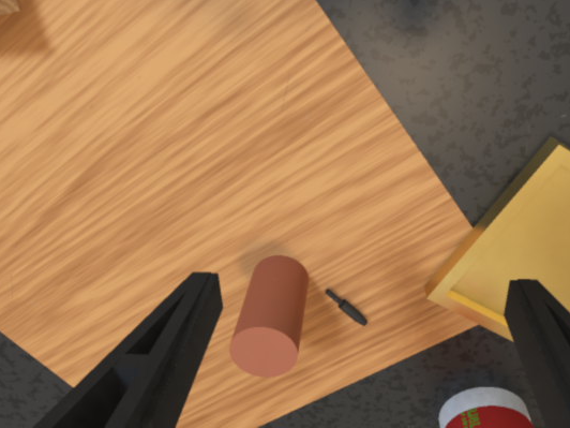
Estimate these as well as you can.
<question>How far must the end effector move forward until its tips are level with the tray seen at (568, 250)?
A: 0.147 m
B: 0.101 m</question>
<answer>A: 0.147 m</answer>
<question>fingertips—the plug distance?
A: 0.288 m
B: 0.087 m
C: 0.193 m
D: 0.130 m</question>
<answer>C: 0.193 m</answer>
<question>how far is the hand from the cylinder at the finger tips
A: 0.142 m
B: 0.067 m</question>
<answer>A: 0.142 m</answer>
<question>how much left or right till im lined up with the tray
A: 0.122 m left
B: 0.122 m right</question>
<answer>B: 0.122 m right</answer>
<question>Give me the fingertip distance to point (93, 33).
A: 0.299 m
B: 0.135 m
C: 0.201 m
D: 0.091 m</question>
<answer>C: 0.201 m</answer>
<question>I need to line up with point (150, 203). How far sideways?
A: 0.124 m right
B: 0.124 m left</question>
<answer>B: 0.124 m left</answer>
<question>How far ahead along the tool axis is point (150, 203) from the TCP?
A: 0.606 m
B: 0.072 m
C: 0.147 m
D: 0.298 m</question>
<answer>C: 0.147 m</answer>
